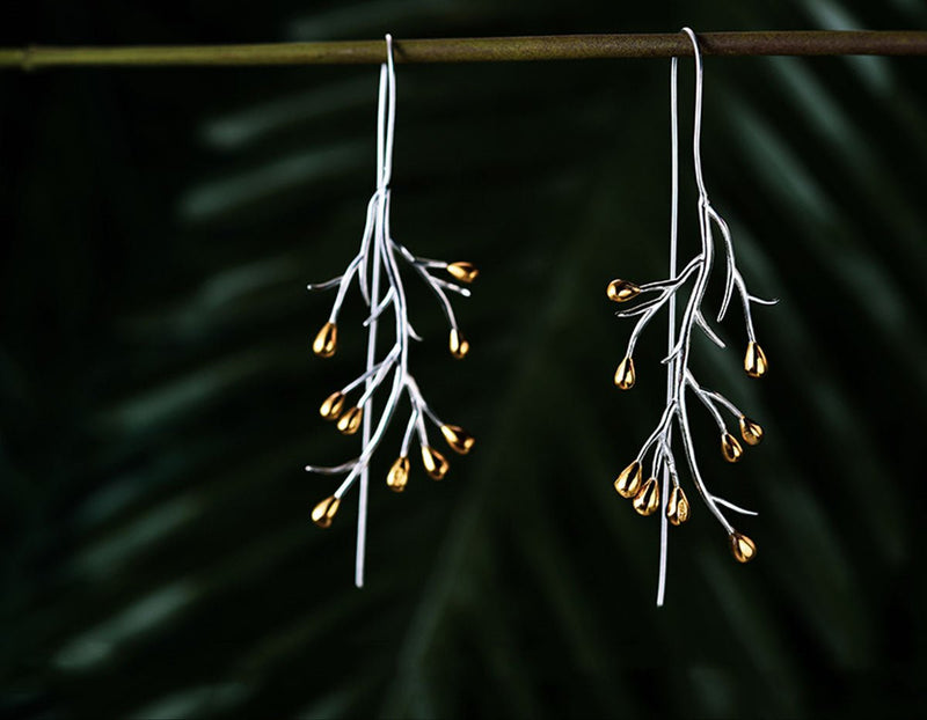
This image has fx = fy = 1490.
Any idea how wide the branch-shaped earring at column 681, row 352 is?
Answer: 1.6cm.
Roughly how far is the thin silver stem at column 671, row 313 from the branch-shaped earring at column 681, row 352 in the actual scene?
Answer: 0.5cm.
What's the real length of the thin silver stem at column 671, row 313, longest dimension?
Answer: 6.2cm.
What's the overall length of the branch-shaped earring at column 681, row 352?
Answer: 6.4cm.
